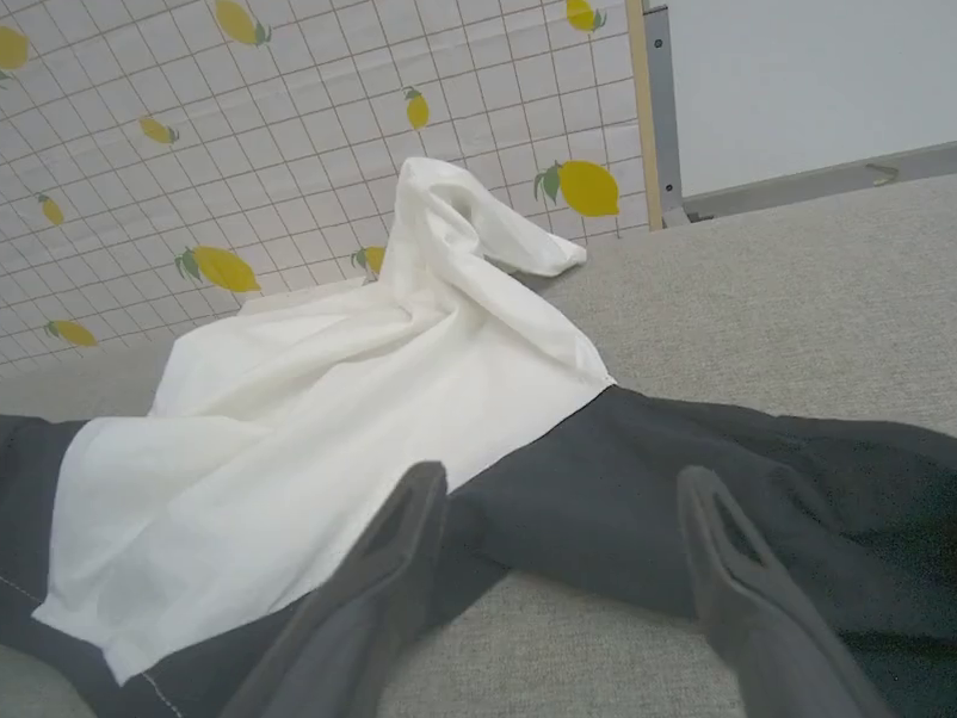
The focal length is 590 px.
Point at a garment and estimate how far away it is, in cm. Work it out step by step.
Pixel: (426, 365)
Edge pixels: (56, 629), (554, 236)
Size in the image = √((554 − 56)² + (629 − 236)²) = 634 px
True size ≈ 31.3 cm
Depth = focal length × true size / size in the image = 590 × 31.3 / 634 = 29.1 cm
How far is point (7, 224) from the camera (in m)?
0.88
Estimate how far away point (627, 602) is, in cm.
19.4
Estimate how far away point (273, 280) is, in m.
0.95
